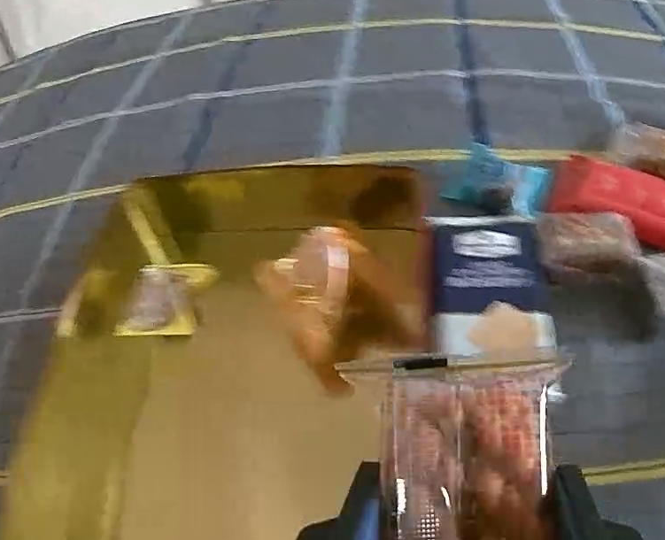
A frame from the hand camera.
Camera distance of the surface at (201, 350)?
28.0 centimetres.
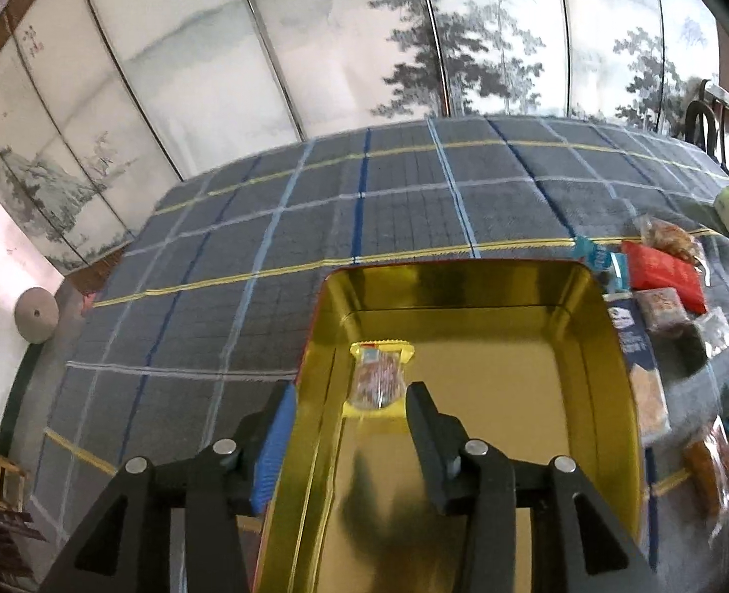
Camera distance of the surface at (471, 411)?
16.9 centimetres.
